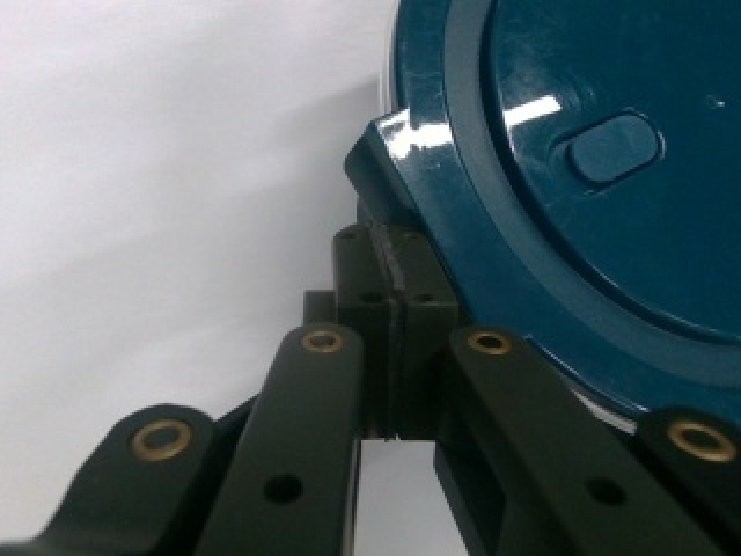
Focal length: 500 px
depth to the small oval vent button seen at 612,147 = 10.3 cm
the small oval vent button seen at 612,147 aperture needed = 1.2 cm
